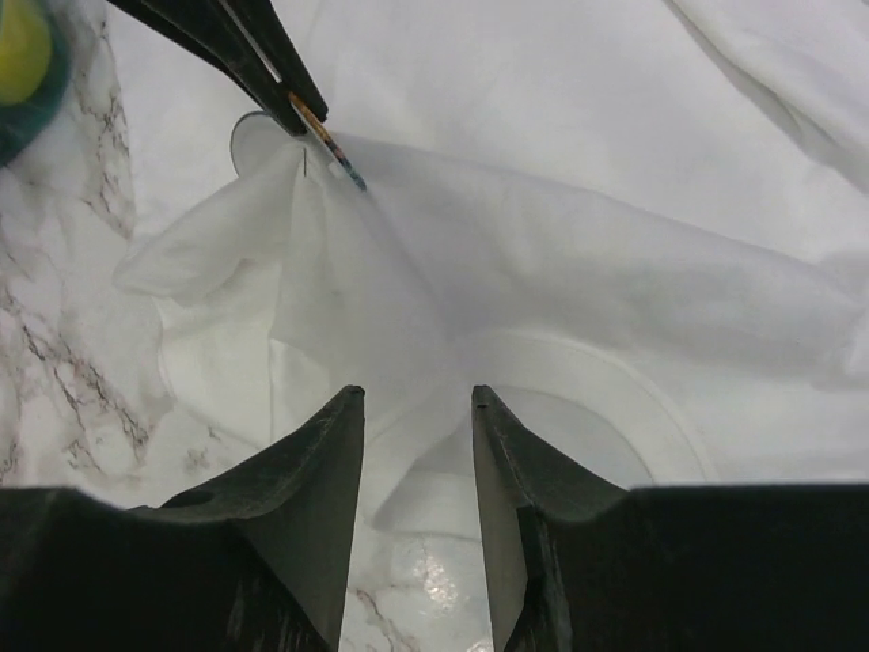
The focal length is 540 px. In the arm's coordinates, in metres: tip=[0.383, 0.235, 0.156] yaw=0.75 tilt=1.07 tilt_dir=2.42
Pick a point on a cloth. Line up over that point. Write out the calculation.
Cloth: pixel (617, 204)
Spot straight below the gripper: (474, 415)
Gap right in the image ≈ 0.078 m
Gap up in the image ≈ 0.103 m
Image right, in the arm's axes = (cos(yaw), sin(yaw)) = (cos(0.75), sin(0.75)) = (0.732, 0.682)
Image up, in the arm's axes = (-sin(yaw), cos(yaw)) = (-0.682, 0.732)
Move = gap right × image right + gap up × image up = 0.078 × (0.732, 0.682) + 0.103 × (-0.682, 0.732) = (-0.013, 0.129) m
New position = tip + move = (0.383, 0.235) + (-0.013, 0.129) = (0.370, 0.364) m
Length of the move = √((-0.013)² + 0.129²) = 0.130 m
Lined up before the move (within 0.02 m)? 0.130 ≥ 0.02, so no
